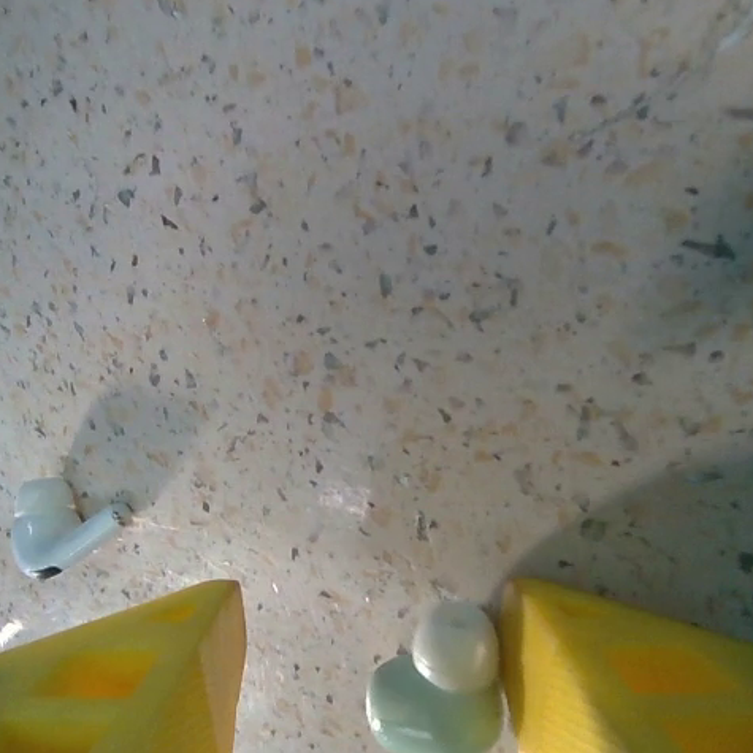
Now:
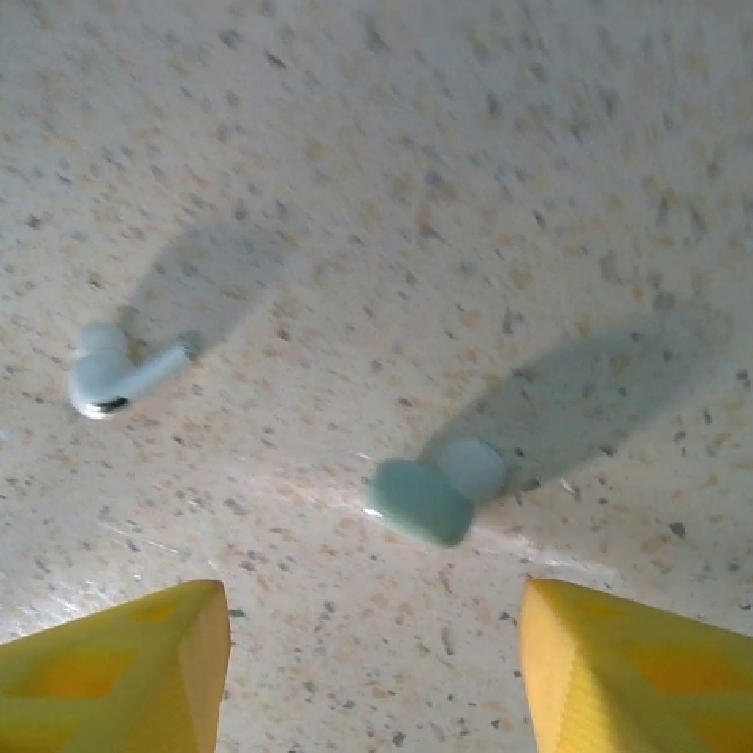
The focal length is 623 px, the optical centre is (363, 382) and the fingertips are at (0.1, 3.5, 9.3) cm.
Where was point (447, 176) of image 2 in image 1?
[345, 360]
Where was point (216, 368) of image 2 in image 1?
[149, 530]
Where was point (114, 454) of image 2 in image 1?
[74, 597]
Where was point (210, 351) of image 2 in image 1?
[142, 512]
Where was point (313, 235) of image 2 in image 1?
[221, 408]
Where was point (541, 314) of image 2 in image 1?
[456, 523]
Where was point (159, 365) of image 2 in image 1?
[89, 531]
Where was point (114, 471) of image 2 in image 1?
[77, 612]
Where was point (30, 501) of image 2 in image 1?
[13, 626]
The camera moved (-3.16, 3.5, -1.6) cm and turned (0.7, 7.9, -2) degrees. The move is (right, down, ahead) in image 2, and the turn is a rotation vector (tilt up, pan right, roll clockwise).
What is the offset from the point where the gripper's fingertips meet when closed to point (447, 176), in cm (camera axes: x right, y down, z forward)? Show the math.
In image 1: (345, 360)
Lens distortion: small
Corrected for the turn = (345, 360) rotated by (-0.7, -7.9, 2) degrees = (259, 365)
Shift in y = 365 - 176 = 189 px
Pixels from centre = 365 - 382 = -17 px
Depth = (focal length * move down - pixels from centre * move ahead) / shift = (623 * 3.5 - (-17) * (-1.6)) / 189 = (2180.5 - 27.2) / 189 = 2153.3 / 189 = 11.4 cm
Right of the camera = (x - centre x) * depth / focal length = (447 - 363) * 11.4 / 623 = 1.5 cm
Down from the camera = (y - centre y) * depth / focal length = (176 - 382) * 11.4 / 623 = -3.8 cm
Offset = (right, down, depth) - fingertips = (1.5, -3.8, 11.4) - (0.1, 3.5, 9.3) = (1.4, -7.3, 2.1) cm
Between the fingers? no
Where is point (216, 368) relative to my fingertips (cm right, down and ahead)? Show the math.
In image 1: (149, 530)
Lens distortion: small
Corrected for the turn = (149, 530) rotated by (-0.7, -7.9, 2) degrees = (41, 538)
Shift in x = 41 - 216 = -175 px
Pixels from centre = 41 - 363 = -322 px
Depth = (focal length * move right - pixels from centre * move ahead) / shift = (623 * (-3.16) - (-322) * (-1.6)) / (-175) = (-1968.68 - 515.2) / (-175) = -2483.88 / (-175) = 14.2 cm
Right of the camera = (x - centre x) * depth / focal length = (216 - 363) * 14.2 / 623 = -3.4 cm
Down from the camera = (y - centre y) * depth / focal length = (368 - 382) * 14.2 / 623 = -0.3 cm
Offset = (right, down, depth) - fingertips = (-3.4, -0.3, 14.2) - (0.1, 3.5, 9.3) = (-3.5, -3.8, 4.9) cm
Between the fingers? no
